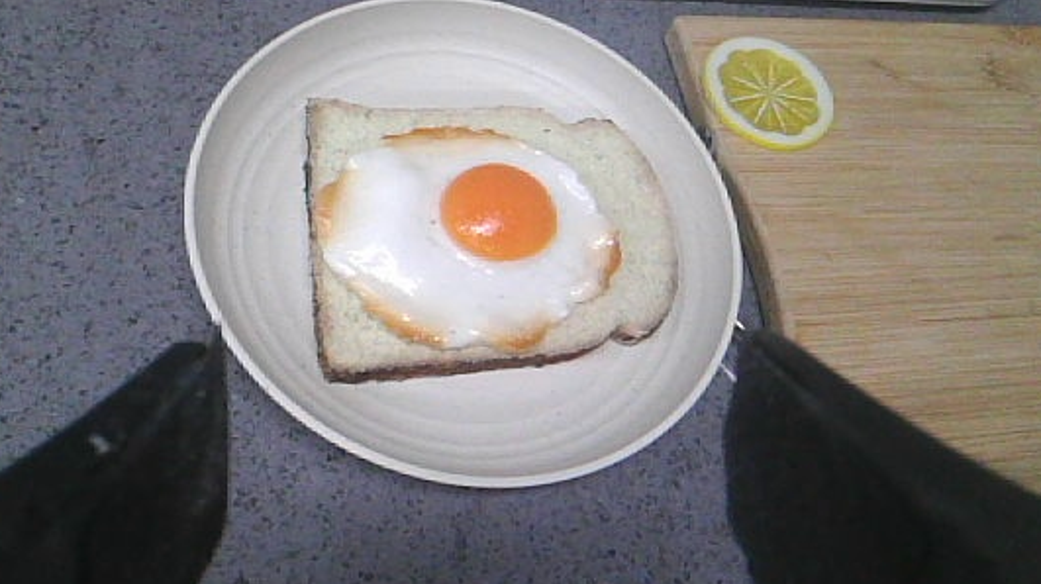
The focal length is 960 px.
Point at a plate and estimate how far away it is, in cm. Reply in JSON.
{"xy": [557, 422], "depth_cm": 32.2}
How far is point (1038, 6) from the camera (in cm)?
51.7
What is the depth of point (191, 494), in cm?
9.6
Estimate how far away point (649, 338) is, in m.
0.347
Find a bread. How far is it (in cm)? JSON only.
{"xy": [361, 349], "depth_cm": 30.9}
